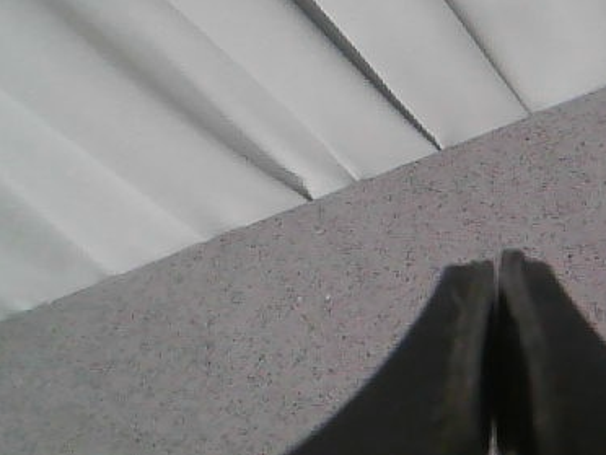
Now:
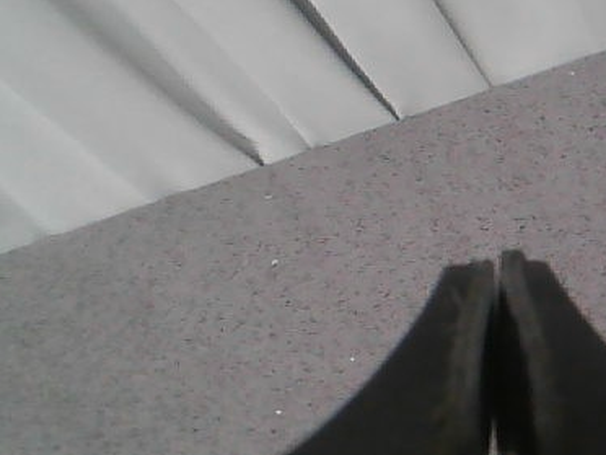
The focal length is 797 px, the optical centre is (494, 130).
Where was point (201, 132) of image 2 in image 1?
[250, 172]
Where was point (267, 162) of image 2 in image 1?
[316, 197]
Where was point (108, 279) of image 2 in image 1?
[169, 319]
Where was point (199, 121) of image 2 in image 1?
[248, 161]
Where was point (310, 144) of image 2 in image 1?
[356, 178]
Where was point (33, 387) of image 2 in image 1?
[104, 428]
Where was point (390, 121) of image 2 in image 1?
[432, 152]
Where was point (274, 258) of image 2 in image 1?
[328, 293]
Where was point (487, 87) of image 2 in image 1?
[526, 114]
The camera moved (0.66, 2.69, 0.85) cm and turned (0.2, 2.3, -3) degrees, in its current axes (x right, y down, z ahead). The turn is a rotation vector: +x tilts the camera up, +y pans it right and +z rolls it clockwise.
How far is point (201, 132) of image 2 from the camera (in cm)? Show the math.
Match in image 1: (250, 172)
Lens distortion: small
Corrected for the turn = (250, 172) rotated by (-0.2, -2.3, 3) degrees = (213, 162)
Parallax in y = 162 - 132 = 30 px
Pixels from centre = 162 - 130 = 32 px
Depth = (focal length * move down - pixels from centre * move ahead) / parallax = (797 * 2.69 - 32 * 0.85) / 30 = (2143.93 - 27.2) / 30 = 2116.73 / 30 = 70.6 cm
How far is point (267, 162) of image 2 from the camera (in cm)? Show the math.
Match in image 1: (316, 197)
Lens distortion: small
Corrected for the turn = (316, 197) rotated by (-0.2, -2.3, 3) degrees = (279, 190)
Parallax in y = 190 - 162 = 28 px
Pixels from centre = 190 - 130 = 60 px
Depth = (focal length * move down - pixels from centre * move ahead) / parallax = (797 * 2.69 - 60 * 0.85) / 28 = (2143.93 - 51) / 28 = 2092.93 / 28 = 74.7 cm
